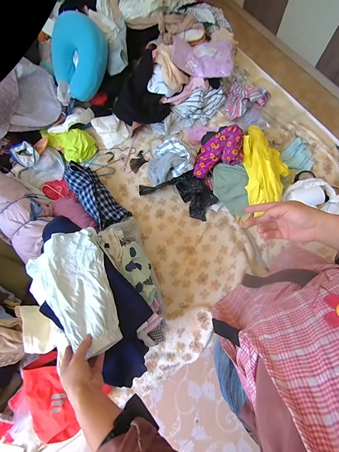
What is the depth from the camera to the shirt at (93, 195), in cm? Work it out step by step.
Opposite edges: (67, 163), (120, 222)
Actual span across the line of sight ≈ 28.8 cm
Apparent span = √((120 − 67)² + (222 − 163)²) = 79 px
Focal length ≈ 220 px
Distance from the camera = focal length × actual span ÷ apparent span = 220 × 28.8 ÷ 79 = 80.2 cm
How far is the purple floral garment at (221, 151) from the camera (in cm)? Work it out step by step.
Opposite edges: (237, 125), (196, 177)
Actual span across the line of sight ≈ 23.2 cm
Apparent span = √((237 − 196)² + (177 − 125)²) = 66 px
Distance from the camera = focal length × actual span ÷ apparent span = 220 × 23.2 ÷ 66 = 77.3 cm
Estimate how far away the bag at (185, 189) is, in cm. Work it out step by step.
Opposite edges: (139, 186), (206, 216)
Actual span across the line of sight ≈ 28.0 cm
Apparent span = √((206 − 139)² + (216 − 186)²) = 73 px
Distance from the camera = focal length × actual span ÷ apparent span = 220 × 28.0 ÷ 73 = 84.4 cm
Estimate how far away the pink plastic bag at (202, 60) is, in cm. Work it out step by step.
Opposite edges: (171, 55), (233, 62)
Actual span across the line of sight ≈ 25.0 cm
Apparent span = √((233 − 171)² + (62 − 55)²) = 62 px
Distance from the camera = focal length × actual span ÷ apparent span = 220 × 25.0 ÷ 62 = 88.7 cm
